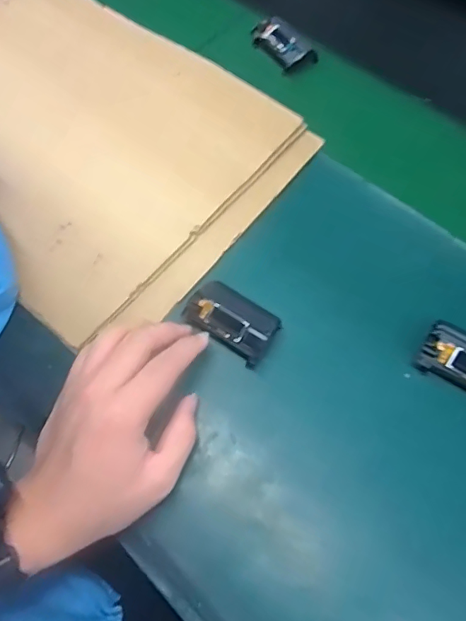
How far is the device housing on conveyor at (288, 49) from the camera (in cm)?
54.6
